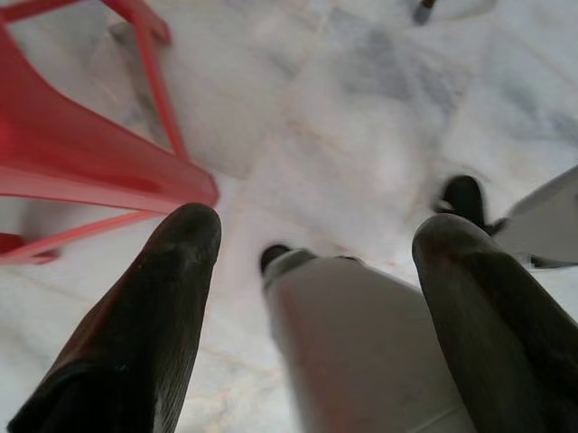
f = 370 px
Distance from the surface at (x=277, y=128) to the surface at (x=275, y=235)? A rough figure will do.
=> approx 18 cm
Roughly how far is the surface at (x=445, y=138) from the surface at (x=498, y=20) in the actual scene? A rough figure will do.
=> Straight line: 22 cm.
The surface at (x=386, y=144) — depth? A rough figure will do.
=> It's 62 cm away.
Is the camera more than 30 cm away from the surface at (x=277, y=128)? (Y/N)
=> Y
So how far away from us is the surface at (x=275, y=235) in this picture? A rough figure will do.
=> Maybe 62 cm.
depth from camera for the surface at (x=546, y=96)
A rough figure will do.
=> The surface at (x=546, y=96) sits about 62 cm away.
